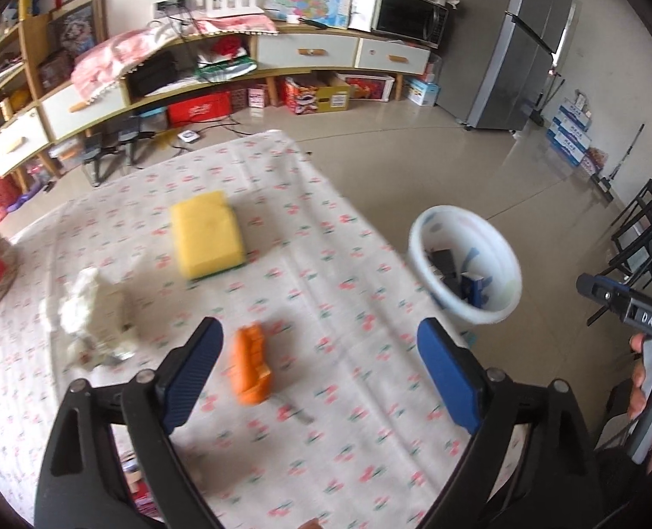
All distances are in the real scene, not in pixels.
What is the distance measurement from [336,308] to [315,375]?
2.55 inches

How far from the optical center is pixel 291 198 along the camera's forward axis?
1.005 ft

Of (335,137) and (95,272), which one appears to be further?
(335,137)

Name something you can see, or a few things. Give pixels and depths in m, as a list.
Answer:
- orange scrap (251,367): 0.185 m
- desk (339,307): 0.240 m

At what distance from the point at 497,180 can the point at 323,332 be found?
1209 mm

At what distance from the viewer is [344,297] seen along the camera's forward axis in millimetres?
247

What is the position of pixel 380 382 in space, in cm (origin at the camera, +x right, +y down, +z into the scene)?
(4.7, 10.0, 20.7)

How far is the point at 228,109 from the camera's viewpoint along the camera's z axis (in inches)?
37.71

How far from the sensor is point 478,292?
335 millimetres

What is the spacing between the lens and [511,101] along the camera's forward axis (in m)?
1.132

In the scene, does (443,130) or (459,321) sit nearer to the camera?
(459,321)

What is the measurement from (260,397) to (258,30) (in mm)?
1099

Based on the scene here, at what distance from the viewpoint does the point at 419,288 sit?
0.268 metres

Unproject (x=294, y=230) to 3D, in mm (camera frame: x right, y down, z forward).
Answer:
(-33, -36, 280)

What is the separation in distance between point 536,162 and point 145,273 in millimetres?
2059

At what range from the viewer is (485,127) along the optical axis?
1249 mm

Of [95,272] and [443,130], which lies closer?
[95,272]

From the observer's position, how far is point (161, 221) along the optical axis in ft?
0.866
